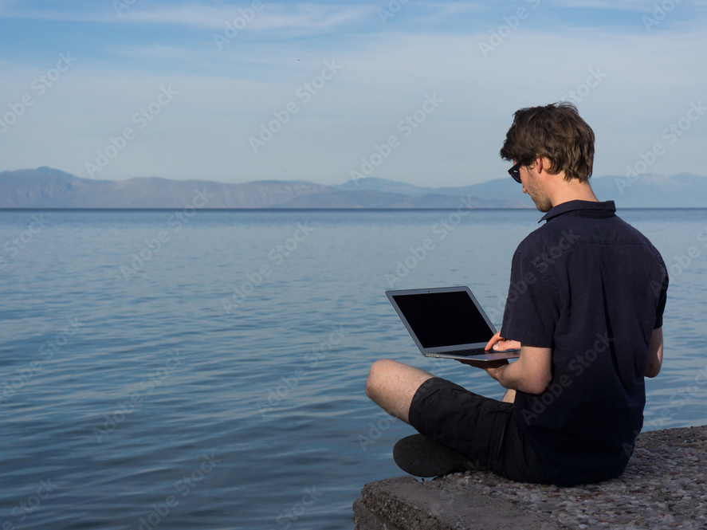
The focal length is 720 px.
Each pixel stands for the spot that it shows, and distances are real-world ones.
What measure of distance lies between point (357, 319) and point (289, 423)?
258 inches

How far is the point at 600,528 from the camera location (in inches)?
106

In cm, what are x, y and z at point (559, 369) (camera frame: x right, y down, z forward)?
(80, 41, 281)

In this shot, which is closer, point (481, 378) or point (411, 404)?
point (411, 404)

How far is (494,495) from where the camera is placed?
310 cm

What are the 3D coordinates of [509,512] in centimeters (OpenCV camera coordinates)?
(63, 99, 289)

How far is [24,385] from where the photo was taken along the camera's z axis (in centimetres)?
888

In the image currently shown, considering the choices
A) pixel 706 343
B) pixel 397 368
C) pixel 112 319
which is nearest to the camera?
pixel 397 368

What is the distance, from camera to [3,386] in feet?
29.0

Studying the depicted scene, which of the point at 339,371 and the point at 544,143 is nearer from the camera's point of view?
the point at 544,143

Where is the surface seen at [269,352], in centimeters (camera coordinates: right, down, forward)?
(-129, 134, 1096)

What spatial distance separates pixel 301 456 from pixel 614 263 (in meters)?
4.39

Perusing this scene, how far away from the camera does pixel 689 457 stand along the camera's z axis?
148 inches

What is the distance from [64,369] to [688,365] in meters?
8.76

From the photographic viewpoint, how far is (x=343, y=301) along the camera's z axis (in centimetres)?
1653

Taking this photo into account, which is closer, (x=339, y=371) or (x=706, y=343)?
(x=339, y=371)

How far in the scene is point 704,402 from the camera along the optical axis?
8.30m

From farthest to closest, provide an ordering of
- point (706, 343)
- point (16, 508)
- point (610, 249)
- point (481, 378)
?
point (706, 343) → point (481, 378) → point (16, 508) → point (610, 249)

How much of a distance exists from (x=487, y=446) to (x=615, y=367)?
683mm

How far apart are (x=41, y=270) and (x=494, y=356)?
2496cm

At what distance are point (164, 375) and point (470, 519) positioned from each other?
23.9 ft

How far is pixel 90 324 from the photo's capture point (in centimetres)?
1357

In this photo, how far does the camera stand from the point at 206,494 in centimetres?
567
